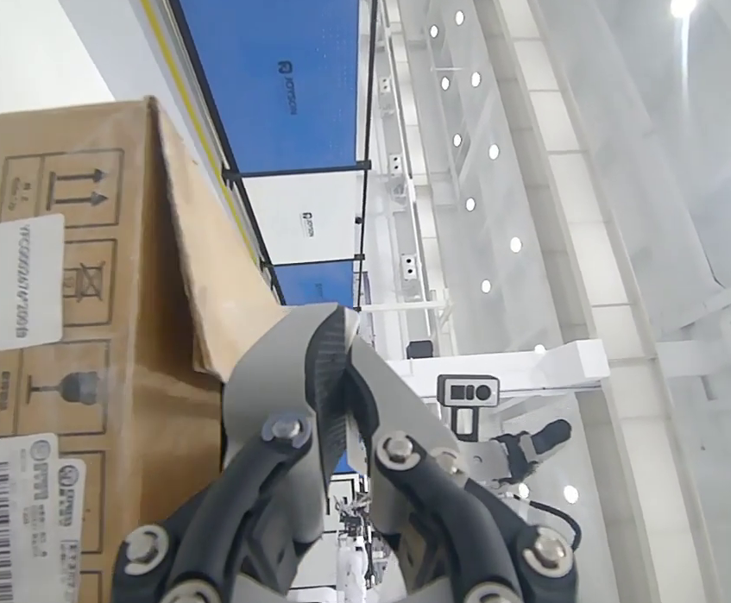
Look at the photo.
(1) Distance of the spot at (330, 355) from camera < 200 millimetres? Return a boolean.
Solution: true
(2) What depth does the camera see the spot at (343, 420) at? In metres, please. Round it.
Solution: 0.12 metres
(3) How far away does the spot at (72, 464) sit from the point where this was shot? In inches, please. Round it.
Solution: 5 inches
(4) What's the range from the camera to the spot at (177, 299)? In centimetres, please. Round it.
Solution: 17 centimetres
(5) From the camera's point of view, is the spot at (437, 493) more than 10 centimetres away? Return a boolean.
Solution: false
